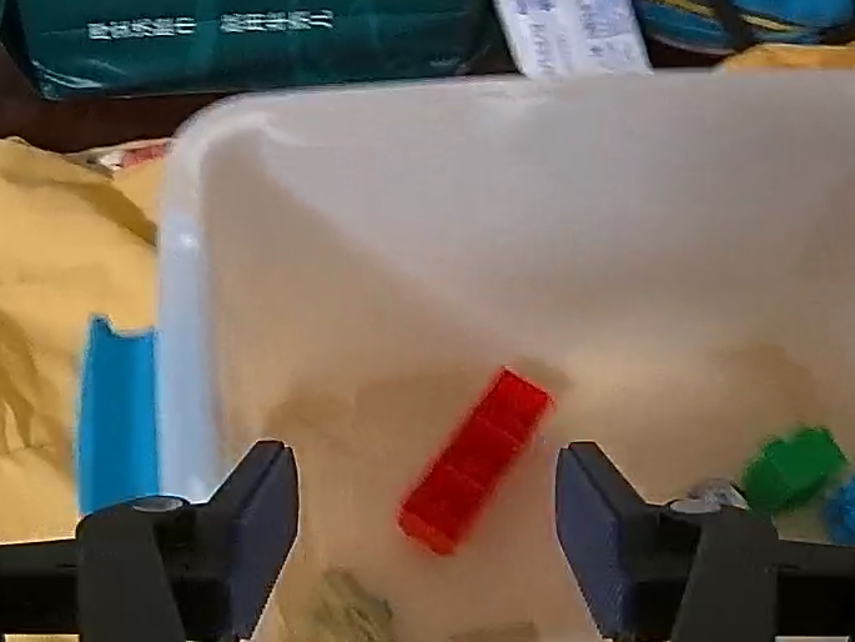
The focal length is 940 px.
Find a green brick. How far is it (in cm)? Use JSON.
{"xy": [794, 466], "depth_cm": 33.6}
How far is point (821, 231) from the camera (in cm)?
35.7
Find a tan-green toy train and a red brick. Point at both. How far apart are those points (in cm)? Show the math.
Tan-green toy train: at (357, 622), depth: about 30.3 cm
Red brick: at (476, 466), depth: about 33.5 cm
Difference across the image: about 6.4 cm
Depth difference = 33.5 - 30.3 = 3.2 cm
Total distance = sqrt(difference across the image^2 + depth difference^2) = sqrt(6.4^2 + 3.2^2) = 7.2 cm
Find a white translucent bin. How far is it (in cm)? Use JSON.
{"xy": [551, 98], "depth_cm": 29.1}
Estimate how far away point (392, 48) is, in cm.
51.6
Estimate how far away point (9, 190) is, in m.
0.413
